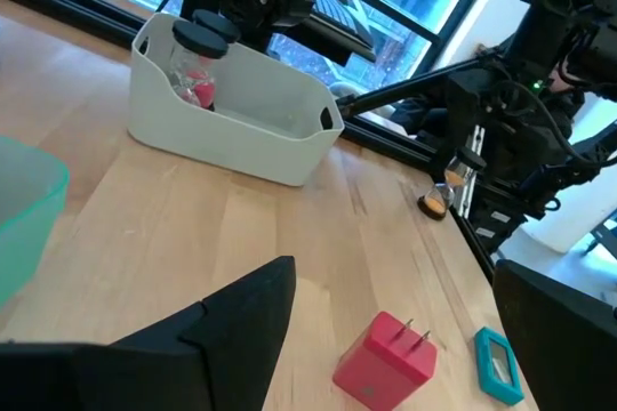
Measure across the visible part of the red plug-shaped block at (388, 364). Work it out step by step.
Physical span ≈ 4.7 cm
Edges: (358, 339), (417, 388)
Apparent span = √((417 − 358)² + (388 − 339)²) = 77 px
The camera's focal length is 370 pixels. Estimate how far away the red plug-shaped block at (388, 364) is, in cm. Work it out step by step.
Distance from the camera = focal length × physical span / apparent span = 370 × 4.7 / 77 = 22.6 cm
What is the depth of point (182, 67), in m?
0.329
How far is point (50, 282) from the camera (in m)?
0.207
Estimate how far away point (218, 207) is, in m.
0.323
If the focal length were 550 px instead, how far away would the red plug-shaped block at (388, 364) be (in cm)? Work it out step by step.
Distance from the camera = focal length × physical span / apparent span = 550 × 4.7 / 77 = 33.6 cm
